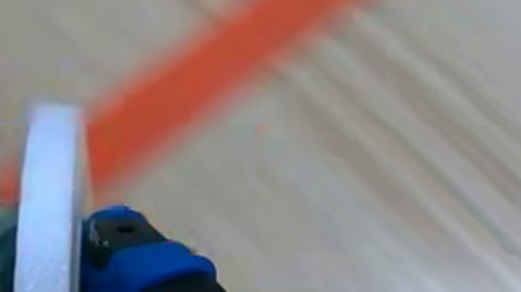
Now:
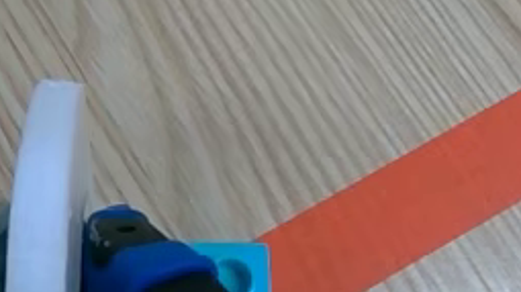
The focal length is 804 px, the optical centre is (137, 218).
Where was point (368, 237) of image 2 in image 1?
hidden
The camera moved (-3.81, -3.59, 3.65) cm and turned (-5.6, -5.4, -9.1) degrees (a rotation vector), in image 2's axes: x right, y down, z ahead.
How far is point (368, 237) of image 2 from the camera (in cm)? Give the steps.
In image 1: hidden, so can't triangulate
Depth by eye: about 16.9 cm
